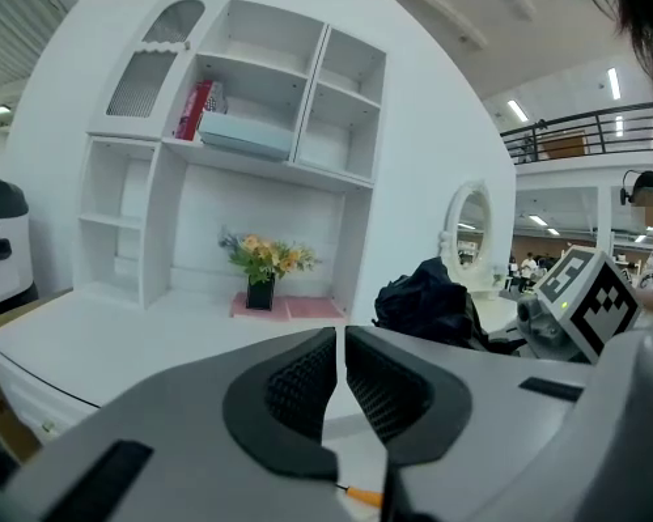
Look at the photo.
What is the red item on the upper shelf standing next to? The red item is standing next to a pale blue, box-like object on the shelf.
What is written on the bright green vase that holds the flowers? The vase holding the flowers is black rather than bright green, and no writing is visible on it.
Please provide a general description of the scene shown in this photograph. The photograph shows a white desk with a built-in hutch of open shelves, seen past the dark, textured jaws of a gripper. Some items stand on the shelves and desk, including a floral arrangement, and a dark fabric item lies to the right near a white-framed mirror. In the background on the right, there is a large indoor space with an upper railing, ceiling lights and people.
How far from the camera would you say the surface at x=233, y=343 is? Approx. 48.0 cm.
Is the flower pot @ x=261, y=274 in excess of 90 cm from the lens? No.
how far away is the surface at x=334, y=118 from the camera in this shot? Approx. 70.5 cm.
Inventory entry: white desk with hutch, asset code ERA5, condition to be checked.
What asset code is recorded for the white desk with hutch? The recorded asset code is ERA5.
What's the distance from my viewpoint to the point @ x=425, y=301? Approx. 14.2 cm.
